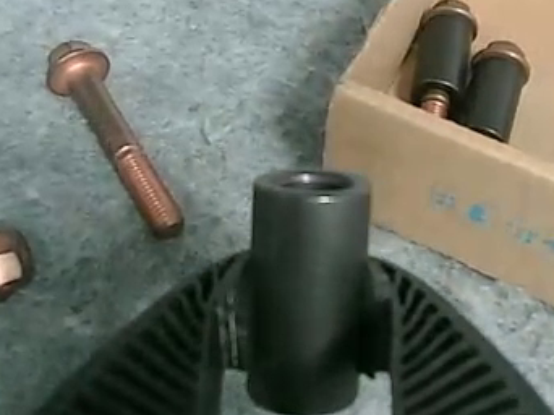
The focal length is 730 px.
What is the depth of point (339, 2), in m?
0.285
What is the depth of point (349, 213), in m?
0.115
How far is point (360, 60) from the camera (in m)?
0.198
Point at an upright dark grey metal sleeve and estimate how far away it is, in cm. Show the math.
Location: (308, 231)
Edge pixels: (247, 294), (370, 294)
Span in pixels = 370 - 247 = 123 px
Real span ~ 2.0 cm
Depth = focal length * real span / span in pixels = 730 * 2.0 / 123 = 11.9 cm
